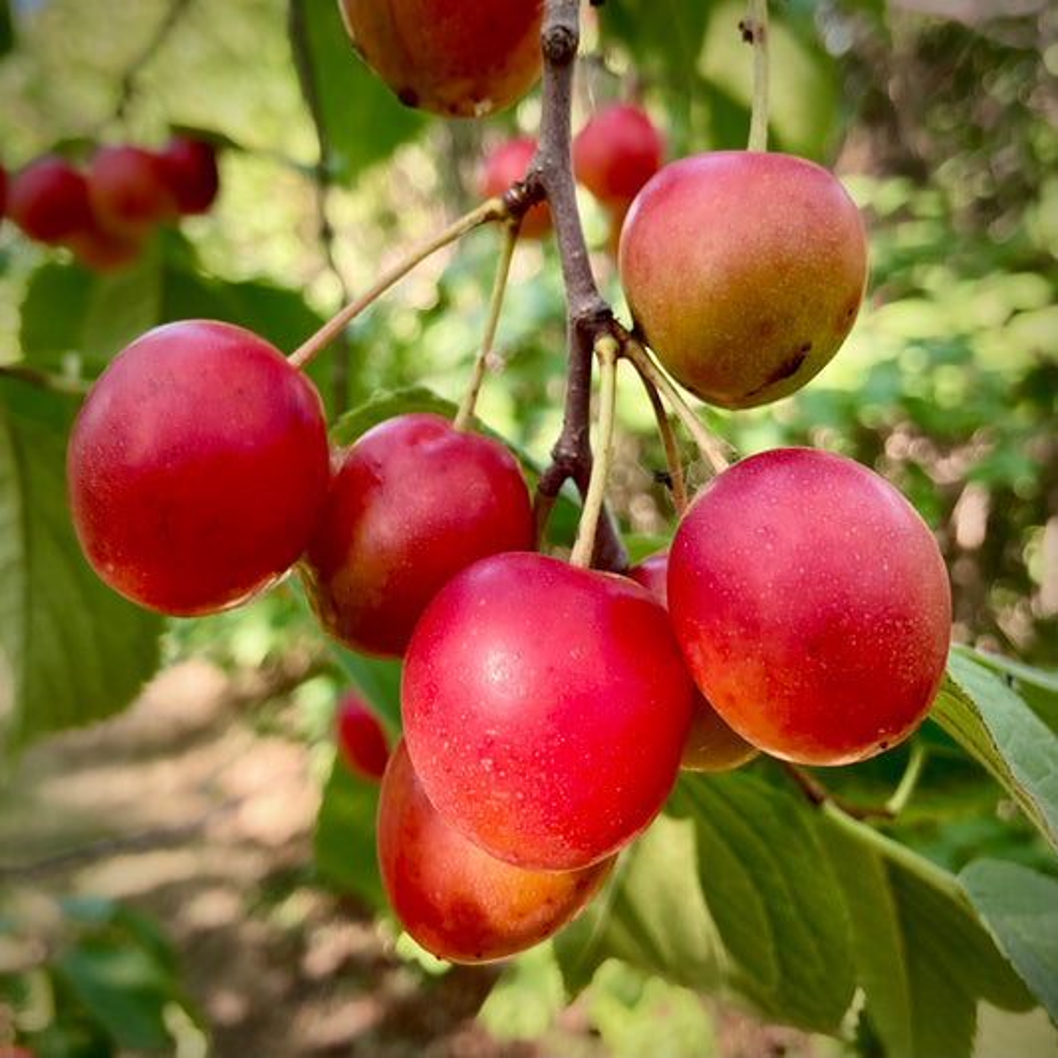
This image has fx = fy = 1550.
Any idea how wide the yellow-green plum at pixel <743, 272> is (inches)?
0.9 inches
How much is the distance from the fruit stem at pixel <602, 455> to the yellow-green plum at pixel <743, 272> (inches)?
0.9 inches
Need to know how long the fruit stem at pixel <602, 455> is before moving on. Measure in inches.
0.8 inches
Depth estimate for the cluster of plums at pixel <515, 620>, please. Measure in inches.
4.9 inches
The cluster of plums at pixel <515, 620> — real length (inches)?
2.8 inches
